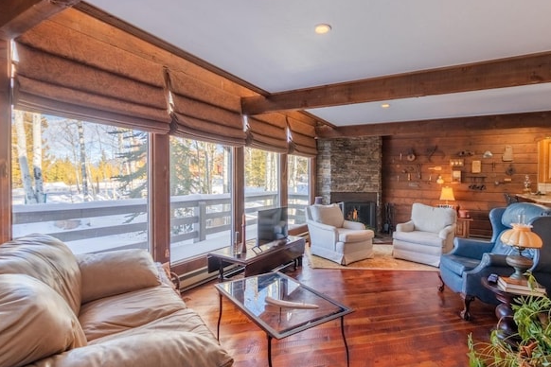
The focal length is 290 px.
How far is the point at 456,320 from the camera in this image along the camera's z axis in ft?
8.83

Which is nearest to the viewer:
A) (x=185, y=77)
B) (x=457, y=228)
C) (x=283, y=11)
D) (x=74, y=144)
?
(x=283, y=11)

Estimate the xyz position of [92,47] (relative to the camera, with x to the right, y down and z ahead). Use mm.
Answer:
(-1445, -1073, 2354)

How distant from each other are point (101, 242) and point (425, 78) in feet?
11.8

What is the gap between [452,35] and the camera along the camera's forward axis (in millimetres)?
2287

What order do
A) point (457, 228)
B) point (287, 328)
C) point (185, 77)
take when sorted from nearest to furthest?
point (287, 328) < point (185, 77) < point (457, 228)

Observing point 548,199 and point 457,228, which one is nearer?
point 548,199

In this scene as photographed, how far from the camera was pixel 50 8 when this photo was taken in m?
1.56

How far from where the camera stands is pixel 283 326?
1763 mm

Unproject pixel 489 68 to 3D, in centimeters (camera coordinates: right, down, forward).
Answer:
(206, -110, 274)

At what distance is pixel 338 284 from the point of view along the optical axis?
11.9 ft

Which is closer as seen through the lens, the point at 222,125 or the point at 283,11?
the point at 283,11

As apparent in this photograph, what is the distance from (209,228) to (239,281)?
5.18 ft

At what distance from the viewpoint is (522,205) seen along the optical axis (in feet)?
9.93

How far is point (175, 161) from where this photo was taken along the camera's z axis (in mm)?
3358

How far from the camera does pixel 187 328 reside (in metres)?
1.60

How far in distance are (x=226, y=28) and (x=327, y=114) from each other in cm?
325

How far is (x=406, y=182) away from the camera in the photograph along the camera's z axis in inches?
264

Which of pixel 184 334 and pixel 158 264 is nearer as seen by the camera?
pixel 184 334

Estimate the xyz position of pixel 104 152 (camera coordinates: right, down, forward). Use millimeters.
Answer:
(-1572, -283, 2742)

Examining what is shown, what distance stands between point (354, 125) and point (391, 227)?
2583 millimetres

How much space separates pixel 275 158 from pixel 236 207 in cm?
154

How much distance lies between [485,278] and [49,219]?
146 inches
